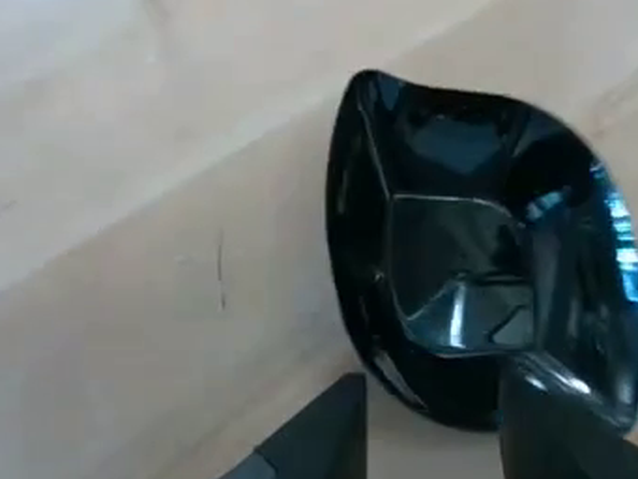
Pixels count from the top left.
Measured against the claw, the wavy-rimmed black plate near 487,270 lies right.
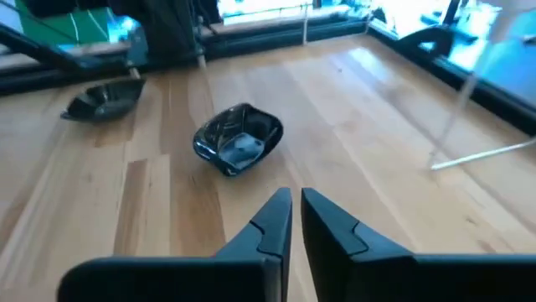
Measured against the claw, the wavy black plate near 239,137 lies left.
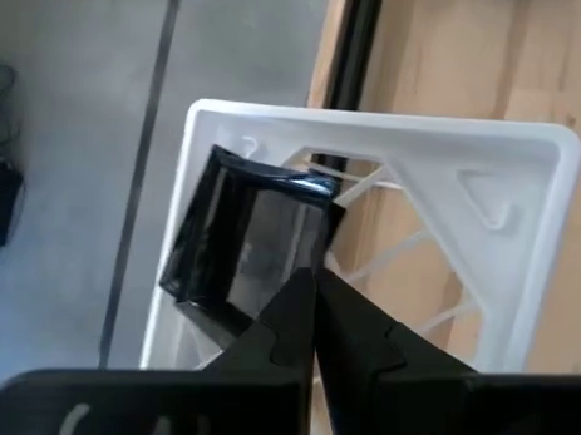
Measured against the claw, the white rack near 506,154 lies right.
